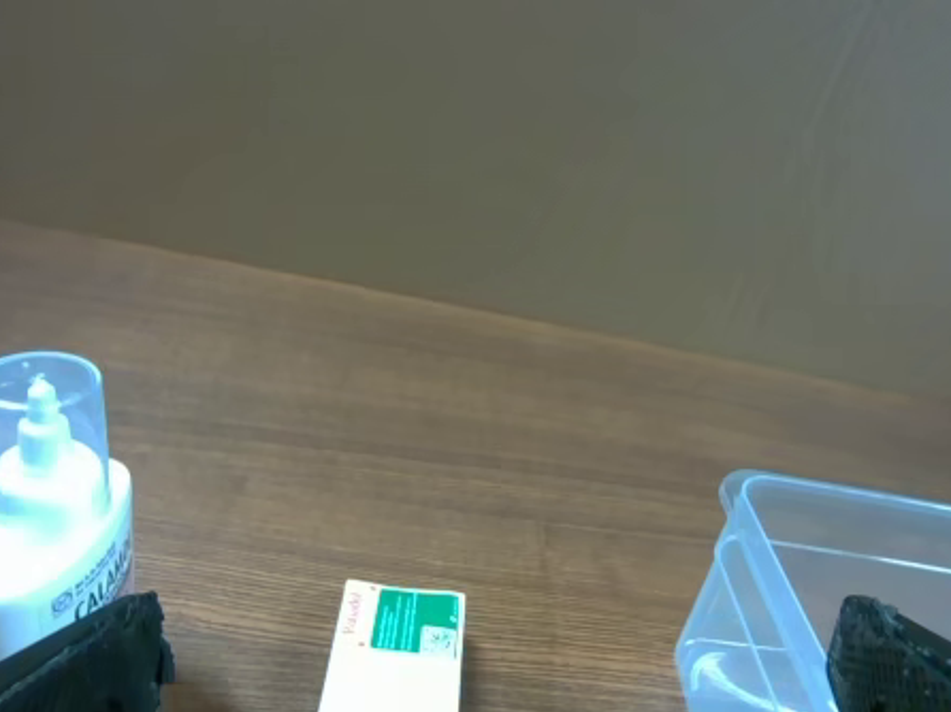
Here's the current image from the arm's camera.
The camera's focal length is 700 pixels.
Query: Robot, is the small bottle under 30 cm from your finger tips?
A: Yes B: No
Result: A
